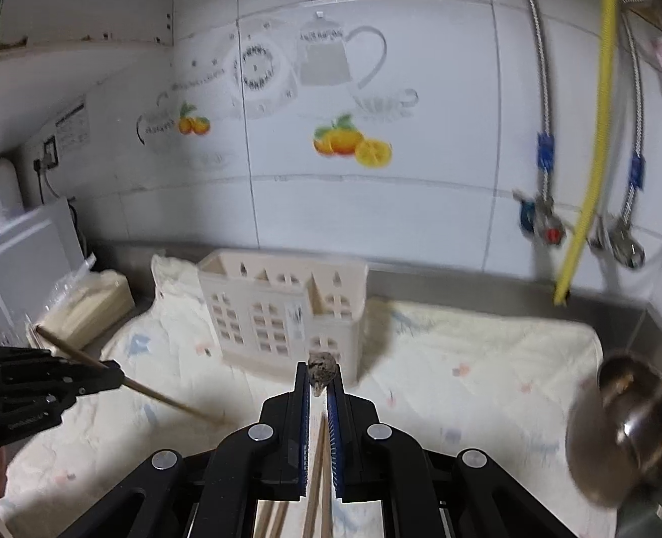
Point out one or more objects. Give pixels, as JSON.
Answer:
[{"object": "steel pot", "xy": [632, 434]}, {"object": "chopstick", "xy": [164, 398]}]

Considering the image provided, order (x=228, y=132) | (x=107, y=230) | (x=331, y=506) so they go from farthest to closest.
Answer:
(x=107, y=230)
(x=228, y=132)
(x=331, y=506)

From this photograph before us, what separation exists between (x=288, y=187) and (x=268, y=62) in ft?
0.59

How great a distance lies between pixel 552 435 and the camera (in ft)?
0.84

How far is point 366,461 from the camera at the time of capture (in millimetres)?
65

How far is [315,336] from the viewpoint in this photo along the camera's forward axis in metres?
0.32

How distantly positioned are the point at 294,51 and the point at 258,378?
427mm

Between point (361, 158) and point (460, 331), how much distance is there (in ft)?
0.85

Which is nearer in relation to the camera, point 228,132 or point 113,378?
point 113,378

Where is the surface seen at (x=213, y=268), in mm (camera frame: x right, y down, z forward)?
(-146, -2, 369)

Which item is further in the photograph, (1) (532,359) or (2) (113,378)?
(1) (532,359)

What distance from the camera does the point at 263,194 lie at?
43.1 cm

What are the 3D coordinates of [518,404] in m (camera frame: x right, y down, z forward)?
(0.238, 0.161, 0.307)

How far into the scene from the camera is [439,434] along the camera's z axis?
0.29 m

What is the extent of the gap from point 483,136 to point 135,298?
686mm

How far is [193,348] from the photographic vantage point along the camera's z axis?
42.0 centimetres

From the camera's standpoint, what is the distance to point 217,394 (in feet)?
1.14

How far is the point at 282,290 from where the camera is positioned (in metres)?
0.30
